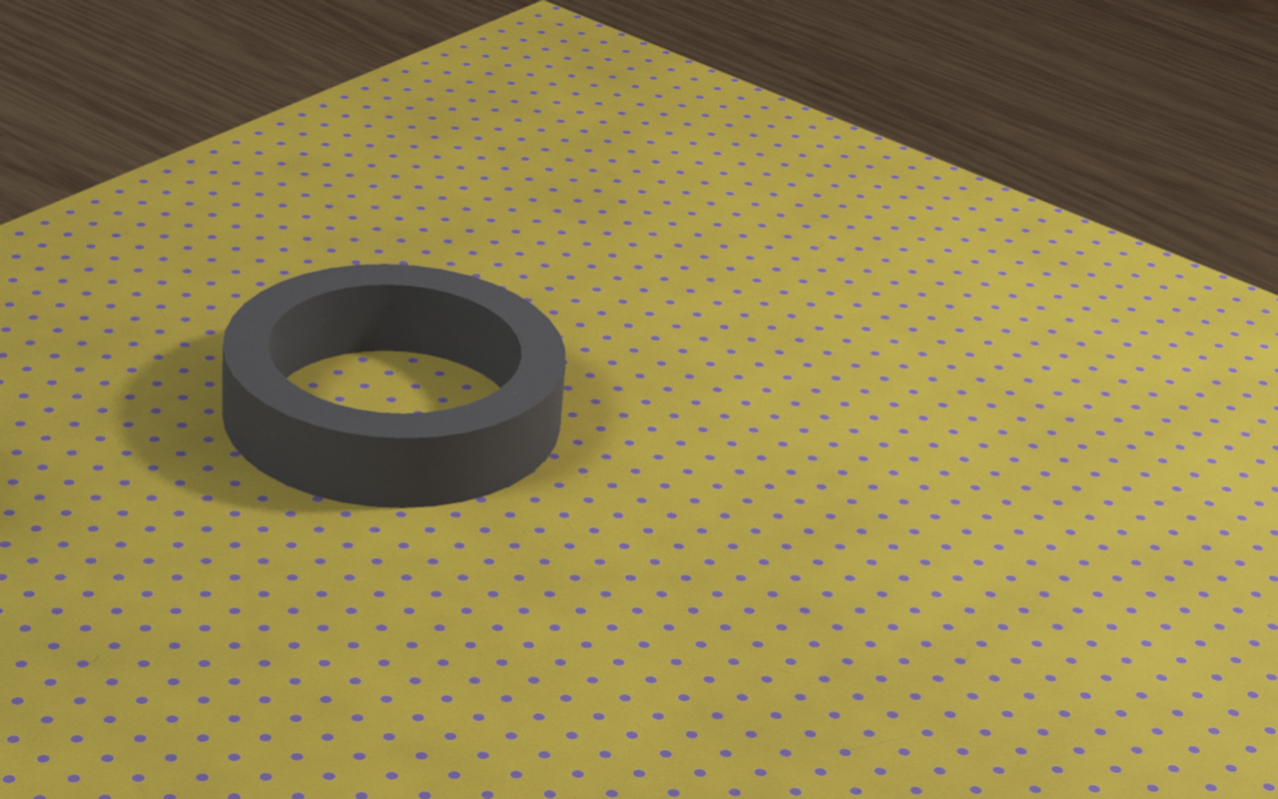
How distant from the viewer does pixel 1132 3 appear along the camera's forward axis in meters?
3.279

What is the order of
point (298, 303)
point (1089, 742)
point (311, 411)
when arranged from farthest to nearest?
point (298, 303) → point (311, 411) → point (1089, 742)

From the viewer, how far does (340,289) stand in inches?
34.81

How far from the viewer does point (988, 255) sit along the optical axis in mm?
992

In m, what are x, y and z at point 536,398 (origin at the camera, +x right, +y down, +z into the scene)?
(-0.030, 0.000, 0.839)

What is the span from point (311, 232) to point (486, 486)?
0.168 m

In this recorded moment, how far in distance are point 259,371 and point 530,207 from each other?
0.181m

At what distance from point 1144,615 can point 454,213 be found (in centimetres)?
29.8

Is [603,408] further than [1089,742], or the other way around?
[603,408]

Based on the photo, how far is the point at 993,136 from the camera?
294.4cm

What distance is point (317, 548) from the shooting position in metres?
0.805

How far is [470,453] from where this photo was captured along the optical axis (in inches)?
32.44

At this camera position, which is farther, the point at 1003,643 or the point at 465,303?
the point at 465,303

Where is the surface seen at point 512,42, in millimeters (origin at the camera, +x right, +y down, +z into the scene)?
(-49, -139, 1110)

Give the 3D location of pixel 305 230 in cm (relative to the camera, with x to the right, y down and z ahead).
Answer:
(-11.3, -5.7, 96.5)

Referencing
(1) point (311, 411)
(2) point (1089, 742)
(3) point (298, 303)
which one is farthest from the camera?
(3) point (298, 303)

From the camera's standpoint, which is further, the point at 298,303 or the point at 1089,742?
the point at 298,303

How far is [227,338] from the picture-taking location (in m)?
0.853

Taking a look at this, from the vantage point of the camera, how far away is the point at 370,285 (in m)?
0.888

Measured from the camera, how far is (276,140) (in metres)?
1.021

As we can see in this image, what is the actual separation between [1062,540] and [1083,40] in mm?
2405

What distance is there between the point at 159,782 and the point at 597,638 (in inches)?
5.17

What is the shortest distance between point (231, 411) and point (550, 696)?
0.151 meters
